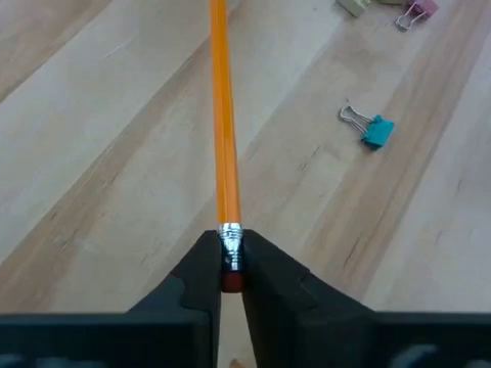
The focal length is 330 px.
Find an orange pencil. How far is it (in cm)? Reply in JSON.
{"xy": [229, 216], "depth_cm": 10.5}
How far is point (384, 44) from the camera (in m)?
0.175
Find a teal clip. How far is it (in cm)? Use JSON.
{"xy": [376, 128], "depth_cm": 15.7}
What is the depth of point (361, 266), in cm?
14.4
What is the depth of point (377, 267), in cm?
14.6
